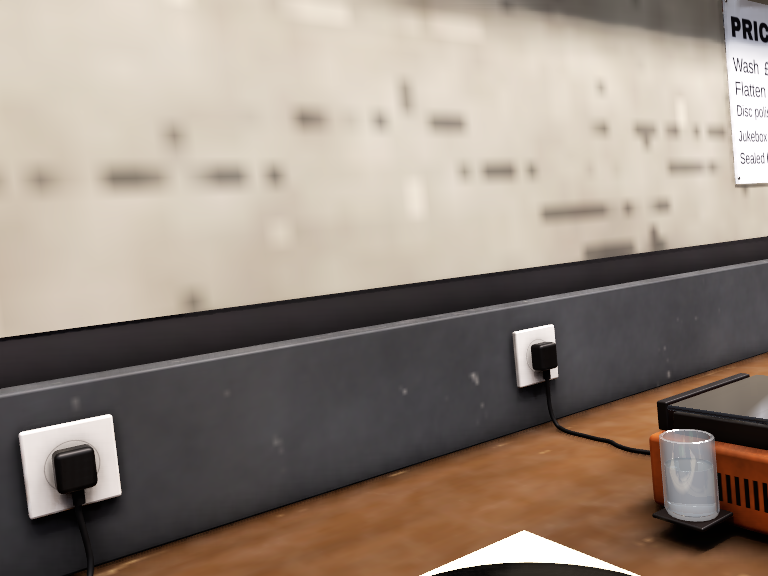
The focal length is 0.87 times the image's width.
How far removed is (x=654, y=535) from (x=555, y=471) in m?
0.202

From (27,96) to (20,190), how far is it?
0.098 m

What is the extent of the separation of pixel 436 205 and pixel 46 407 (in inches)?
22.78

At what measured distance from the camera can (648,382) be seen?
118.1 centimetres

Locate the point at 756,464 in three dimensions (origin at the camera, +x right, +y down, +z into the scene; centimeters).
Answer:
(32.3, 15.3, 58.5)

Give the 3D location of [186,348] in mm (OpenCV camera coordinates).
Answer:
(-230, 71, 785)

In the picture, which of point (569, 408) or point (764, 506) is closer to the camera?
point (764, 506)

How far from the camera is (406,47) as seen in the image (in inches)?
38.00

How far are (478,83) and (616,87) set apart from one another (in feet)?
1.109

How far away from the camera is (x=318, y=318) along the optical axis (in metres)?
0.882

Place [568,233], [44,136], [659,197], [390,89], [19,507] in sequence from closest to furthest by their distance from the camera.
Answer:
[19,507] → [44,136] → [390,89] → [568,233] → [659,197]

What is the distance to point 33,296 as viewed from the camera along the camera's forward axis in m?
0.696

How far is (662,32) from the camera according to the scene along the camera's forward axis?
4.289ft

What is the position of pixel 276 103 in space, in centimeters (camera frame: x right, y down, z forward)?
(-13.6, -23.3, 85.1)

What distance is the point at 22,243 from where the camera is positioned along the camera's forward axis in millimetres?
691

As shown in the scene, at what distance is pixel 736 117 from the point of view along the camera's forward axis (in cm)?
144.5

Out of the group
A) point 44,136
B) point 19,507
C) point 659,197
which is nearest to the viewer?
point 19,507

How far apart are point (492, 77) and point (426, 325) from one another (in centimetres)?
42.3

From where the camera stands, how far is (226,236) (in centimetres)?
81.2

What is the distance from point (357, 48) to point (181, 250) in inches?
14.67

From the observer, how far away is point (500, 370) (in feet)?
3.235

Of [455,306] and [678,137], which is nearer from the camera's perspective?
[455,306]

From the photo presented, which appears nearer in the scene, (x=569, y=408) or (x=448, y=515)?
(x=448, y=515)
